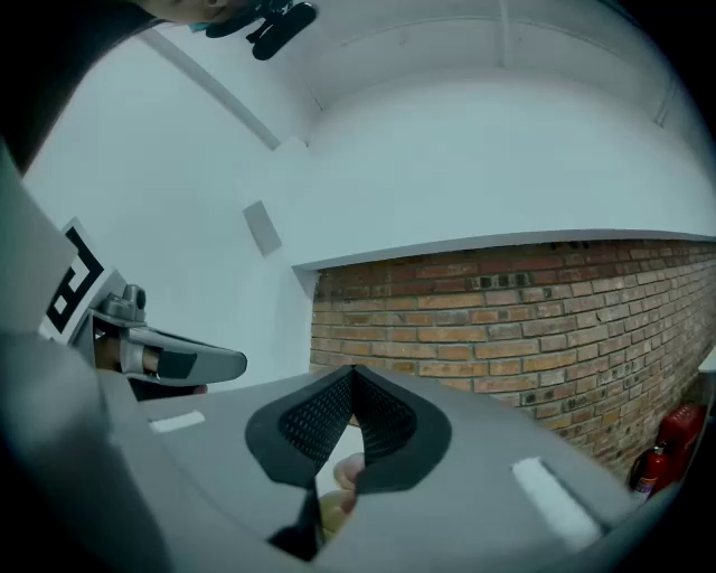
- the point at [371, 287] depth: 69.5cm
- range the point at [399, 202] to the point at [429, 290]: 33.9cm
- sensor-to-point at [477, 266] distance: 54.0cm
